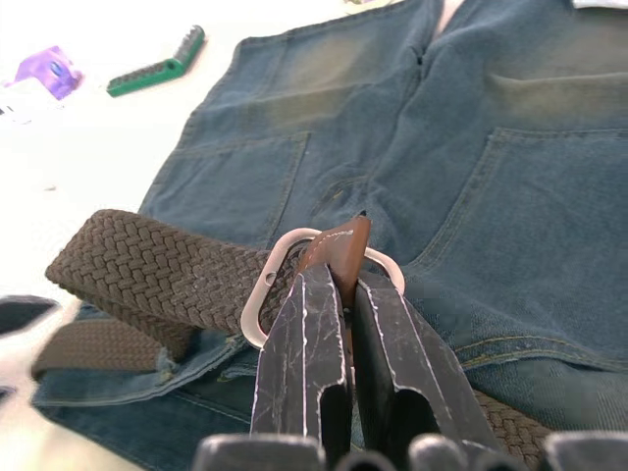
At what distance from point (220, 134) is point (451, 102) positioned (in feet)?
0.721

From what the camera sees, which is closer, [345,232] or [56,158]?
[345,232]

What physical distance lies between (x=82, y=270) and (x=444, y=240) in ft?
0.609

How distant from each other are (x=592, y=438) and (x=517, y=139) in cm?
24.0

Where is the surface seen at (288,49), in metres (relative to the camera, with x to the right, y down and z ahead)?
(-0.029, -0.218, 0.443)

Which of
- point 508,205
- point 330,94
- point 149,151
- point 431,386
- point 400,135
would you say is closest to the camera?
point 431,386

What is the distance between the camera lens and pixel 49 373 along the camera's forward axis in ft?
0.841

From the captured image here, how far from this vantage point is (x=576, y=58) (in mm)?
273

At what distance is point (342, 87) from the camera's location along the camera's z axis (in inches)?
13.45

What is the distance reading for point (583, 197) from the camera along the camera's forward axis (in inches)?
8.29

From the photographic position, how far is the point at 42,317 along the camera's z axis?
252 mm

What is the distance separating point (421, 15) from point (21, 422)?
0.471 metres

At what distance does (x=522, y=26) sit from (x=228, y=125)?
0.273m

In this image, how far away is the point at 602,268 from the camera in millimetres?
187

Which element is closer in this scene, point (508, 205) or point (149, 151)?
point (508, 205)

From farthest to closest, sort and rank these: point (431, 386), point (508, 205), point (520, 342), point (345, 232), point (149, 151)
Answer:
1. point (149, 151)
2. point (508, 205)
3. point (520, 342)
4. point (345, 232)
5. point (431, 386)

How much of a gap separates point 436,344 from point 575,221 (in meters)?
0.185

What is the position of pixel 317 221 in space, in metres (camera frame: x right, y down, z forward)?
(0.002, -0.010, 0.263)

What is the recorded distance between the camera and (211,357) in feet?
0.702

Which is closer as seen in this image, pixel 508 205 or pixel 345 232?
pixel 345 232

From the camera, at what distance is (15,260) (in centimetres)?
39.3

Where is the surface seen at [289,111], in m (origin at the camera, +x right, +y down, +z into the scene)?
(-0.022, -0.117, 0.359)

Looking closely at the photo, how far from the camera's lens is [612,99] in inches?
9.58
